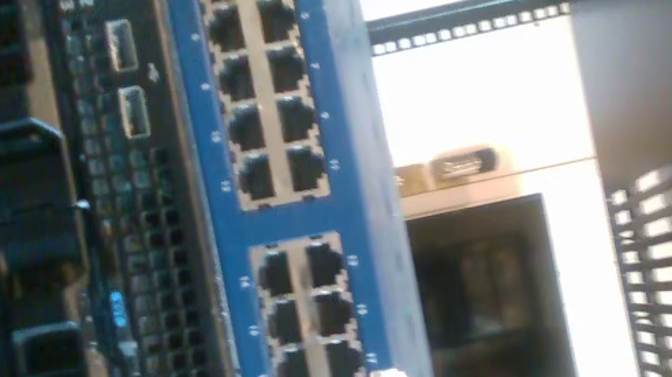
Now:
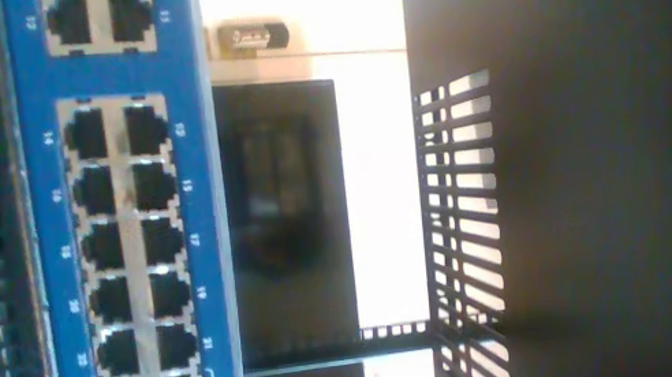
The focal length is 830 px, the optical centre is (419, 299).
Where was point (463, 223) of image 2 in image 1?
[668, 318]
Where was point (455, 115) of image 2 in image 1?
[647, 210]
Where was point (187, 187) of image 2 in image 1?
[362, 311]
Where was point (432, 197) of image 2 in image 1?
[636, 295]
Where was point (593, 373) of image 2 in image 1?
out of view
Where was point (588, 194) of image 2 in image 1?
out of view
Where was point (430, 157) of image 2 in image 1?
[630, 255]
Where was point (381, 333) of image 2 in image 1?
out of view
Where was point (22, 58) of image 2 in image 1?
[220, 216]
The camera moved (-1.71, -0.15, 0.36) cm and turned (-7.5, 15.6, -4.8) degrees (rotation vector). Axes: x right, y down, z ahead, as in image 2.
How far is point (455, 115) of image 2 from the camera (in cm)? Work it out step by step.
Match in image 1: (647, 210)
Lens distortion: small
Without the rotation = (647, 210) rotated by (7.5, -15.6, 4.8) degrees = (429, 113)
Parallax in x = 429 - 455 = -26 px
Pixels from centre = 429 - 419 = 10 px
Depth = (focal length · move right - pixels from centre · move ahead) / parallax = (830 · (-1.71) - 10 · 0.36) / (-26) = (-1419.3 - 3.6) / (-26) = -1422.9 / (-26) = 54.7 cm
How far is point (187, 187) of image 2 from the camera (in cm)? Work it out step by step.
Match in image 1: (362, 311)
Lens distortion: small
Without the rotation = (362, 311) rotated by (7.5, -15.6, 4.8) degrees = (127, 184)
Parallax in x = 127 - 187 = -60 px
Pixels from centre = 127 - 419 = -292 px
Depth = (focal length · move right - pixels from centre · move ahead) / parallax = (830 · (-1.71) - (-292) · 0.36) / (-60) = (-1419.3 - (-105.12)) / (-60) = -1314.18 / (-60) = 21.9 cm
